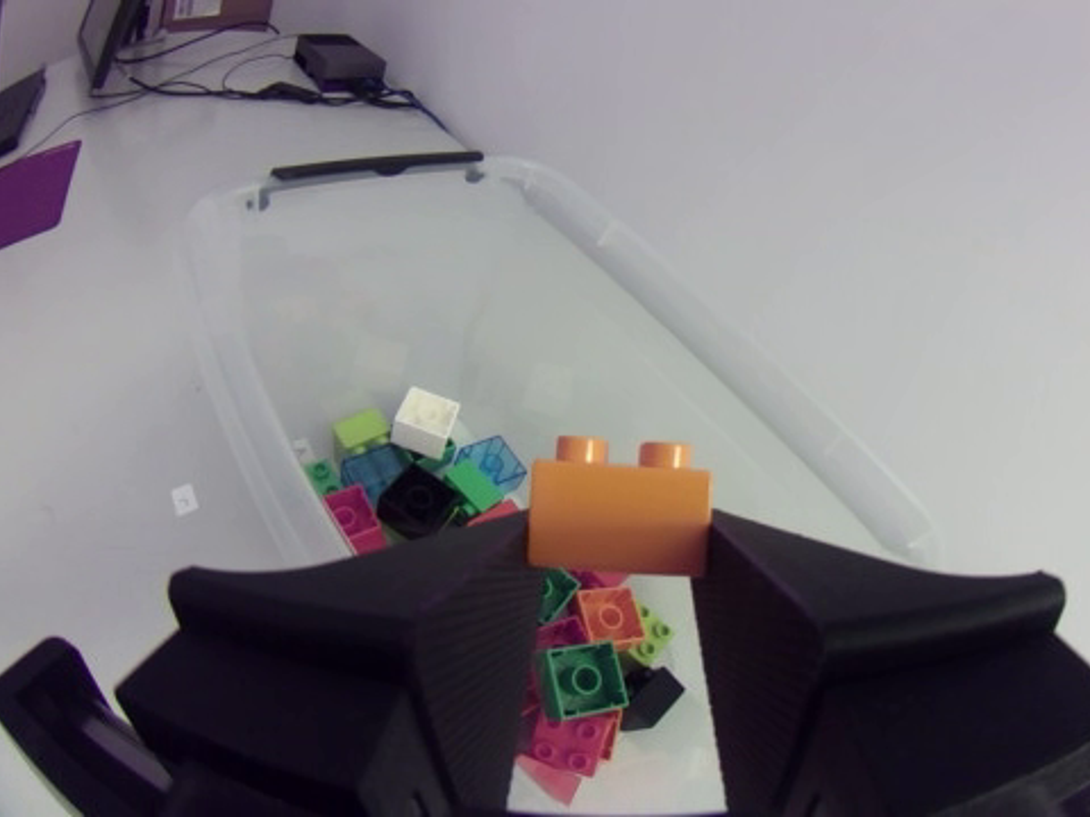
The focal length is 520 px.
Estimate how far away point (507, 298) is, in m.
0.282
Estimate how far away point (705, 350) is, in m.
0.225
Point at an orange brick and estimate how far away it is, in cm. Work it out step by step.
Pixel: (621, 511)
Edge pixels: (530, 501), (711, 512)
Apparent size = √((711 − 530)² + (512 − 501)²) = 181 px
Physical size ≈ 3.0 cm
Depth = focal length × physical size / apparent size = 520 × 3.0 / 181 = 8.6 cm
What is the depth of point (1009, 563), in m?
0.375
